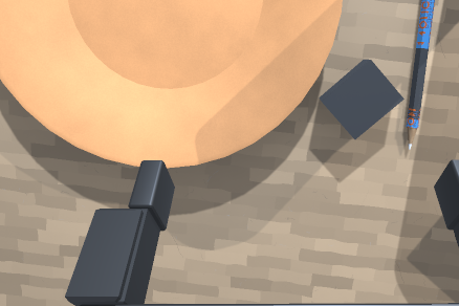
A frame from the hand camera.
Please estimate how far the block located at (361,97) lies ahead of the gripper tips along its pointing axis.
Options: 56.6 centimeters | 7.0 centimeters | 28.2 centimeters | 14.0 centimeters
7.0 centimeters
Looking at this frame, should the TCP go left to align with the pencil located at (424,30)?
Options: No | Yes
No
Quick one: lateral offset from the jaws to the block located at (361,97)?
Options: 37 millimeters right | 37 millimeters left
37 millimeters right
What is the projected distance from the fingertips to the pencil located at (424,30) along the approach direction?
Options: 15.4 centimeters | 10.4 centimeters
10.4 centimeters
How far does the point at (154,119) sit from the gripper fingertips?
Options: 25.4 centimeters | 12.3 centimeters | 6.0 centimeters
12.3 centimeters
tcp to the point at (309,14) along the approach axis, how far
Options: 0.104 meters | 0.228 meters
0.104 meters
